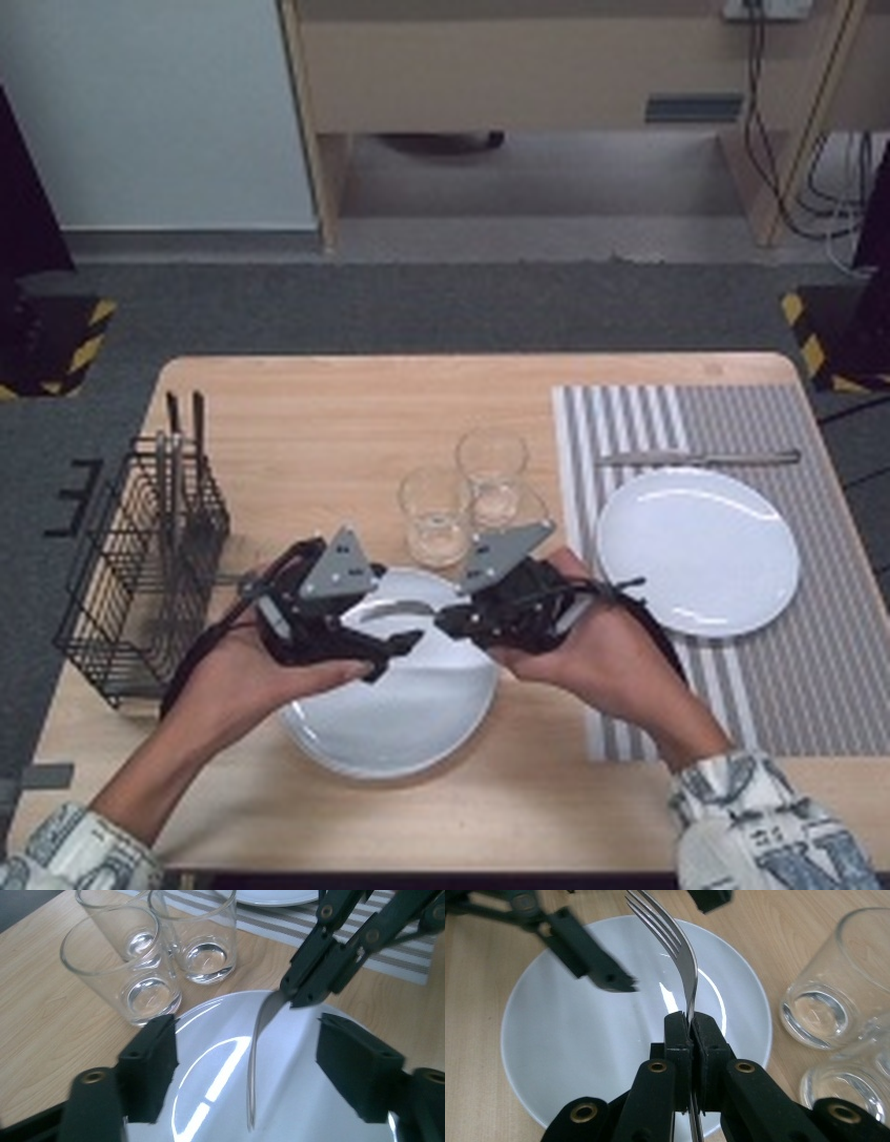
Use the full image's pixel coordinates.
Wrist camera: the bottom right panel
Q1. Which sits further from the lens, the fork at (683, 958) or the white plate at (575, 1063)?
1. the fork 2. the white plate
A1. 2

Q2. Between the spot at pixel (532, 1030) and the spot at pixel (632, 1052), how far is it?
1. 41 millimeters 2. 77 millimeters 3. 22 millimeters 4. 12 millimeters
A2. 2

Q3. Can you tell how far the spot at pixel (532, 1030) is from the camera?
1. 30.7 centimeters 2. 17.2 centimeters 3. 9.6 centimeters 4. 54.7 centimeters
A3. 2

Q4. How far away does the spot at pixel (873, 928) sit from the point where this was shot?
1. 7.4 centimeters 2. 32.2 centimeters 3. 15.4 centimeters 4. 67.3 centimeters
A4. 3

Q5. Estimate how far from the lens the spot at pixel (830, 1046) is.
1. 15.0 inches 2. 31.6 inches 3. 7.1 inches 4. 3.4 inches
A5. 3

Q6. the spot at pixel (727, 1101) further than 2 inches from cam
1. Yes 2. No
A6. 1

